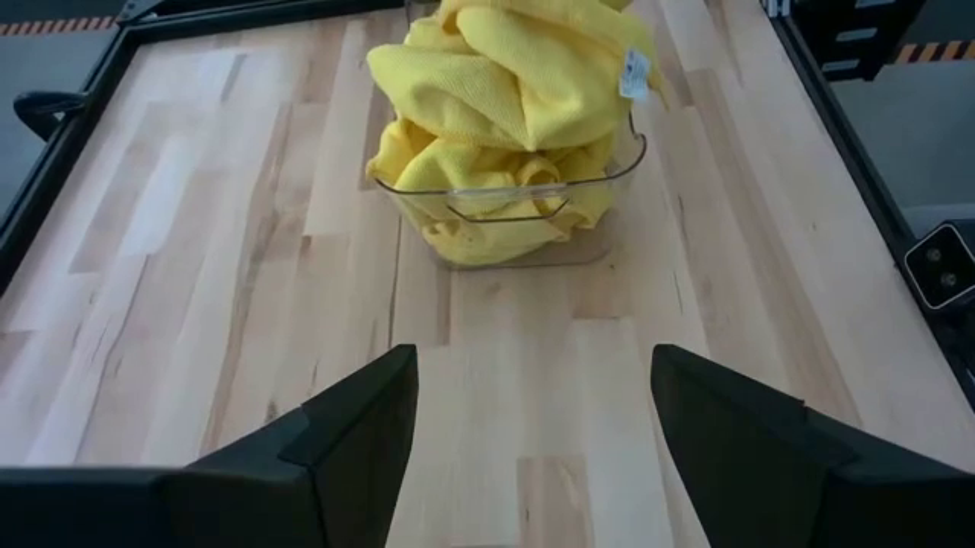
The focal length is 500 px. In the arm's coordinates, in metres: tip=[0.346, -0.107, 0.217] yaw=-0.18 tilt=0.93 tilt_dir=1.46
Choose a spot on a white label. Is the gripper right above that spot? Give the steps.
White label: pixel (636, 70)
Spot straight below the gripper: (545, 511)
Gap right in the picture ≈ 0.065 m
Gap up in the picture ≈ 0.208 m
Picture right, in the arm's axes = (cos(yaw), sin(yaw)) = (cos(-0.18), sin(-0.18)) = (0.984, -0.179)
Picture up, in the arm's axes = (-sin(yaw), cos(yaw)) = (0.179, 0.984)
Move = gap right × picture right + gap up × picture up = 0.065 × (0.984, -0.179) + 0.208 × (0.179, 0.984) = (0.101, 0.193) m
Goal = tip + move = (0.346, -0.107) + (0.101, 0.193) = (0.447, 0.086) m
Distance to move = √(0.101² + 0.193²) = 0.218 m
Lined up (within 0.02 m)? 0.218 ≥ 0.02, so no
